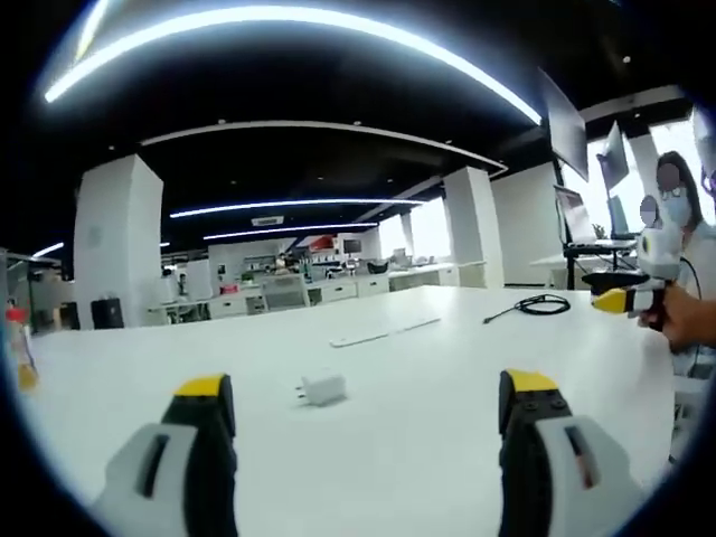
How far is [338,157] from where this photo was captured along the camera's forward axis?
12.007ft

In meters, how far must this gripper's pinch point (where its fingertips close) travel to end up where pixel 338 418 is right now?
0.167

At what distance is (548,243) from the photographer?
4013 mm

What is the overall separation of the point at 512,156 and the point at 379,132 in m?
3.066

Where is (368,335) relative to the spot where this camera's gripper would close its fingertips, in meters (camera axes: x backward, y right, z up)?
(-0.436, 0.015, -0.113)

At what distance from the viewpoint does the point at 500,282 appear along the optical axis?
4389 millimetres

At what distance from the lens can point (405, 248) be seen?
6.594 metres

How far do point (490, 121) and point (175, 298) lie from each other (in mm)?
4875

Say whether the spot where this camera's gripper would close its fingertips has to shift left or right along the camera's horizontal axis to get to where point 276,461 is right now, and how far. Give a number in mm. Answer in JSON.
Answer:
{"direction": "left", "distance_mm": 79}

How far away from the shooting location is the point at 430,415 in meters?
0.216

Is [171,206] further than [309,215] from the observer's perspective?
No

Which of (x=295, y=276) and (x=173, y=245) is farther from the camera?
(x=173, y=245)

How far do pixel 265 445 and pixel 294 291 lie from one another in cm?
201.1

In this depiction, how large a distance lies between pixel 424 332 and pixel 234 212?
18.187 ft

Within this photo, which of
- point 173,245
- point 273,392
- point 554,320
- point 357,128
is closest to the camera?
point 273,392

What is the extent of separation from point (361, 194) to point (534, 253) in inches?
173.46

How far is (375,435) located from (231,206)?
5391mm

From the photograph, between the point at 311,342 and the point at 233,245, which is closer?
the point at 311,342

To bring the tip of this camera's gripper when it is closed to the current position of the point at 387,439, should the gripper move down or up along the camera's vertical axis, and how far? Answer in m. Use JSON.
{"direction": "down", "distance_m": 0.120}

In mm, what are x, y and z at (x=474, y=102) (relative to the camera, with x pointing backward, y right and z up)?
(-2305, 1488, 2213)

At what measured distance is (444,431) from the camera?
0.184 m

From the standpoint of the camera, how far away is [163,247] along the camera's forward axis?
15.374 feet

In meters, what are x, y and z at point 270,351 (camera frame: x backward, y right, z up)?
(-0.491, -0.216, -0.194)

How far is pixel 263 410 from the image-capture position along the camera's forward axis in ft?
0.817

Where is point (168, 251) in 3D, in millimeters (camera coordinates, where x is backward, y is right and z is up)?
(-4731, -5267, 457)

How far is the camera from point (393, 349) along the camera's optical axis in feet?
1.461

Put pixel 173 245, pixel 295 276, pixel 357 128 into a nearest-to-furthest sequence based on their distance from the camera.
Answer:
pixel 295 276, pixel 357 128, pixel 173 245
